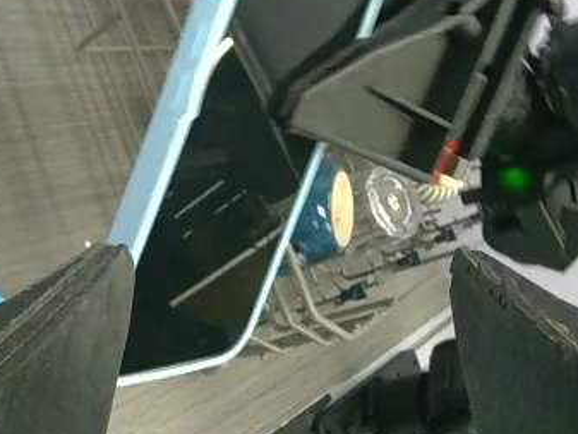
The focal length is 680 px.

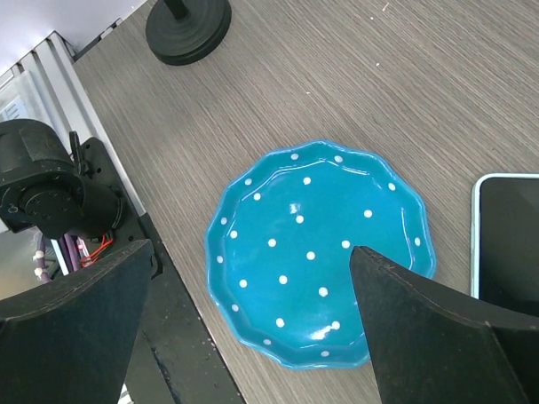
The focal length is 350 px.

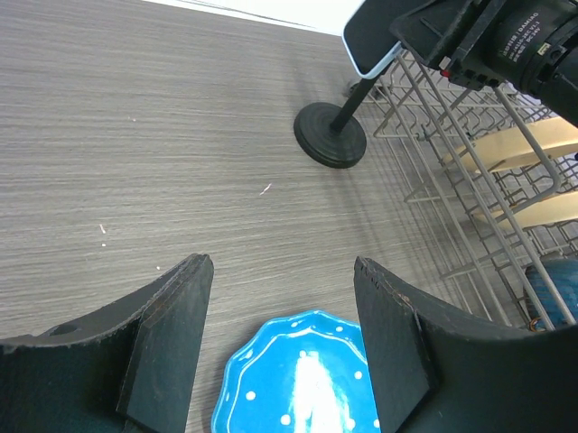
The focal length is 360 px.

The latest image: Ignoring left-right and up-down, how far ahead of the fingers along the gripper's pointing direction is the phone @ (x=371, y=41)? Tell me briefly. About 28.8cm.
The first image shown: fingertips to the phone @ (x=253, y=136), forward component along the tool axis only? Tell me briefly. The phone @ (x=253, y=136): 5.9cm.
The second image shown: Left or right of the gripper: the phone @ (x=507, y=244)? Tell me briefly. From what I can see, right.
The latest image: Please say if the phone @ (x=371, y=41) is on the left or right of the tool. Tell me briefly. The phone @ (x=371, y=41)? right.
